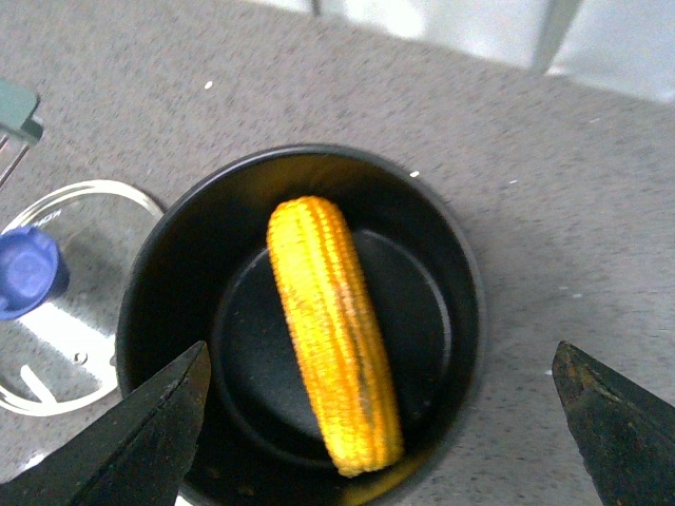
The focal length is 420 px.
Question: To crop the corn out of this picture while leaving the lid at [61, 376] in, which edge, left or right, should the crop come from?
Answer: right

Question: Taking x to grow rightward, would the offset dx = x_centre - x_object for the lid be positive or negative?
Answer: positive

